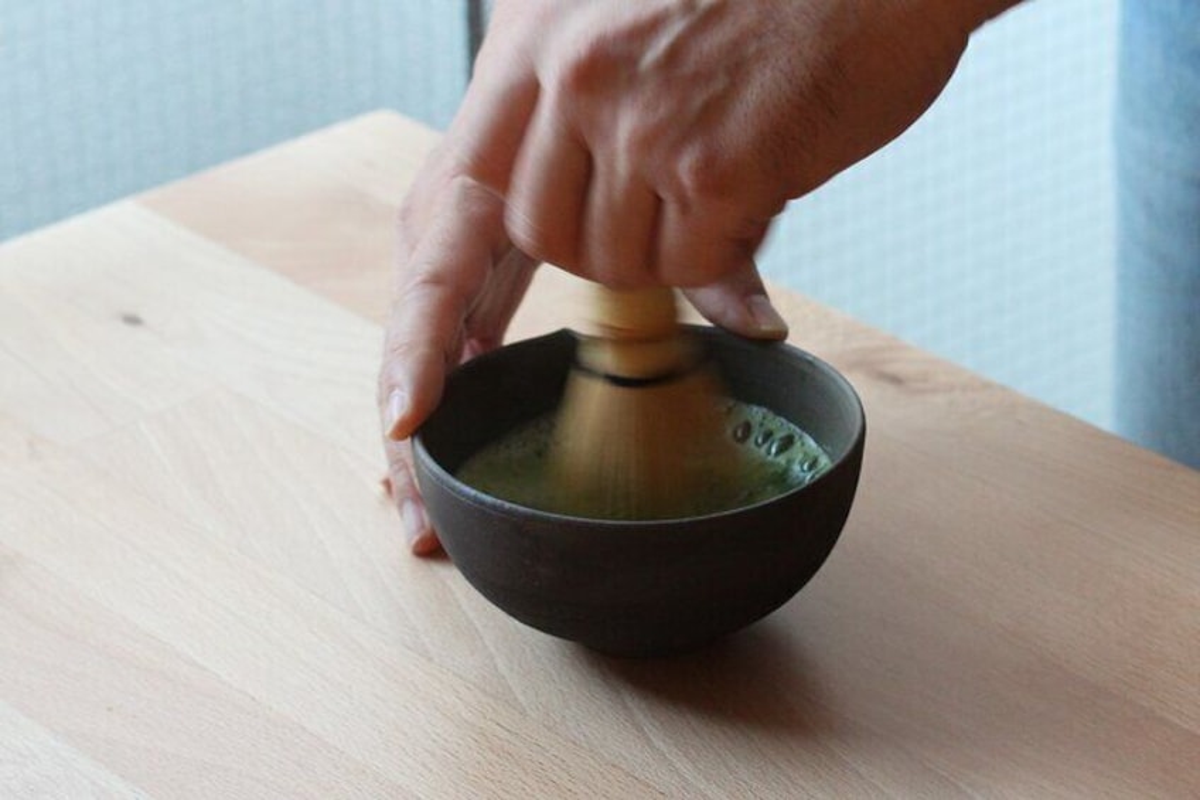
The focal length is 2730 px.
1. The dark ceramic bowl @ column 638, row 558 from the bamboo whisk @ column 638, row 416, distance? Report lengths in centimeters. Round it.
7 centimeters
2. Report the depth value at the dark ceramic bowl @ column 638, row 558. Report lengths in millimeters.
724 millimeters
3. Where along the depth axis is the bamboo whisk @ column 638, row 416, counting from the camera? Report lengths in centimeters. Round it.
78 centimeters
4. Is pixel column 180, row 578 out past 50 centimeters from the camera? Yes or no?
yes
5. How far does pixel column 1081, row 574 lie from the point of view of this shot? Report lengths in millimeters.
808 millimeters
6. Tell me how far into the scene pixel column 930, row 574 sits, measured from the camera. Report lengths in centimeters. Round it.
81 centimeters
